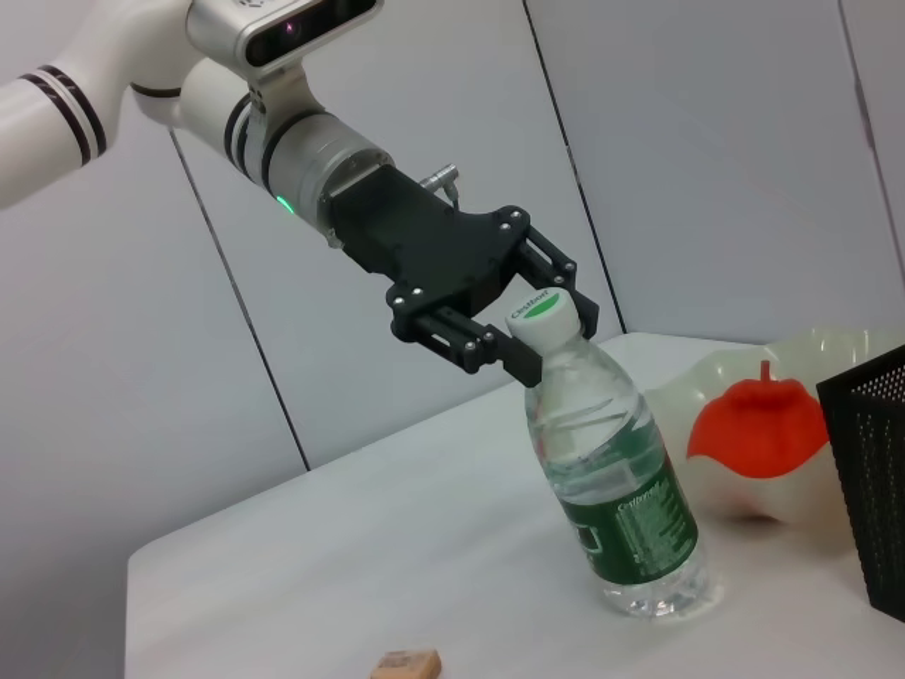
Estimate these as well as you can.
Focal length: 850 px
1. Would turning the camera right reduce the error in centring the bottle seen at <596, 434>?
yes
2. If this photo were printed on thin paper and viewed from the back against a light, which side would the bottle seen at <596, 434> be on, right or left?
left
